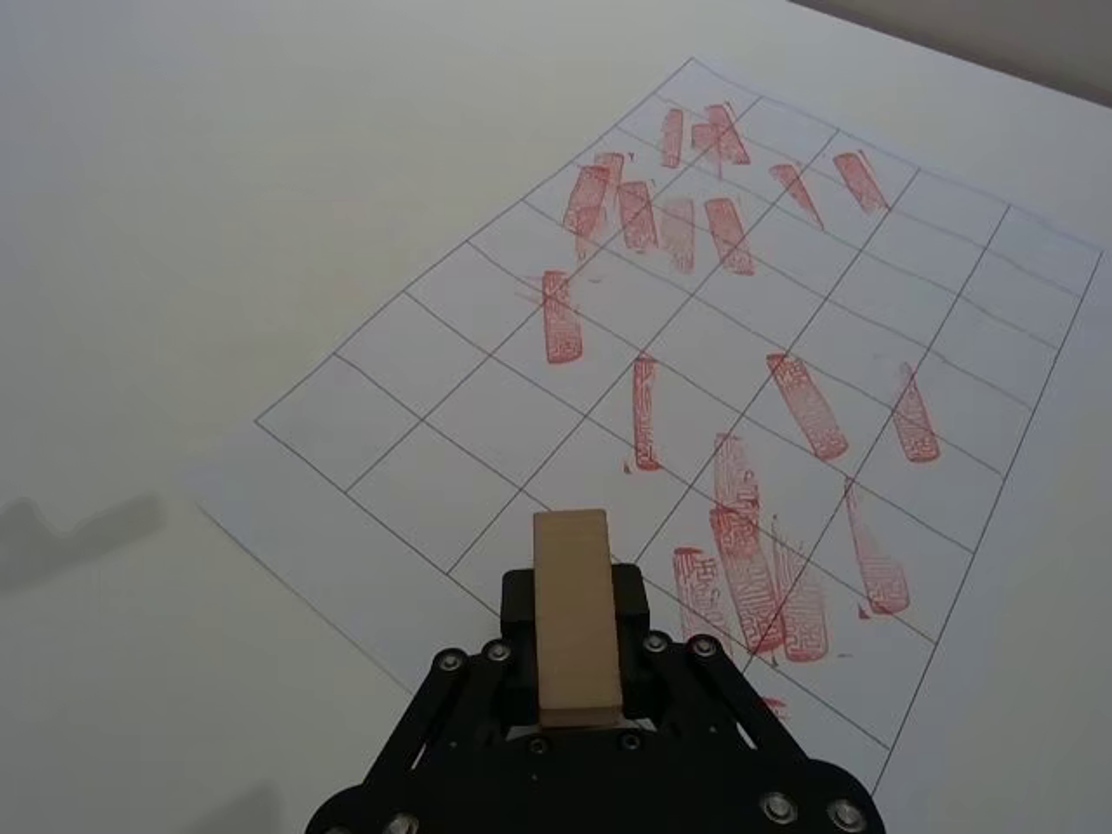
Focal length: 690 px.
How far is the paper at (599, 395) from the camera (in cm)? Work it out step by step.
Actual size ≈ 18.4 cm
Edge pixels: (391, 301), (970, 564)
Apparent size = √((970 − 391)² + (564 − 301)²) = 636 px
Depth = focal length × actual size / apparent size = 690 × 18.4 / 636 = 20.0 cm
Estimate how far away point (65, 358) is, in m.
0.204
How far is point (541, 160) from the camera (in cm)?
25.1
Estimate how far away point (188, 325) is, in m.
0.211
